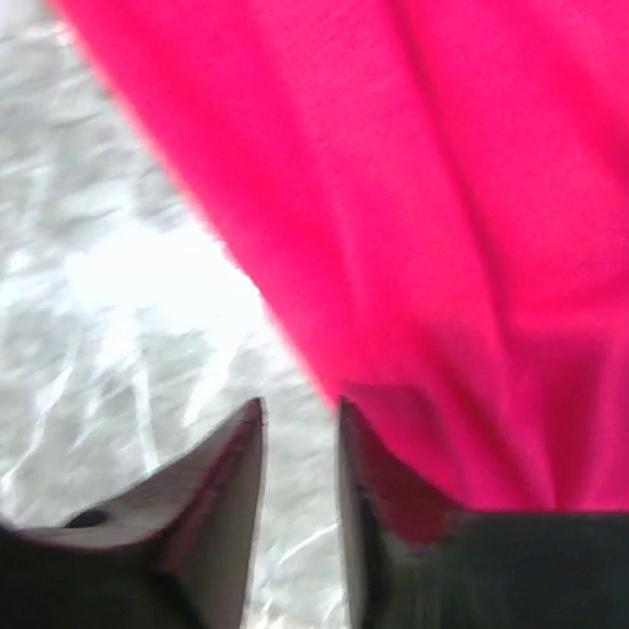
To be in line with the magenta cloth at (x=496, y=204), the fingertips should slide five centimetres to the right.
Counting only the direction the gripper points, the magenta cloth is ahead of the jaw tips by five centimetres.
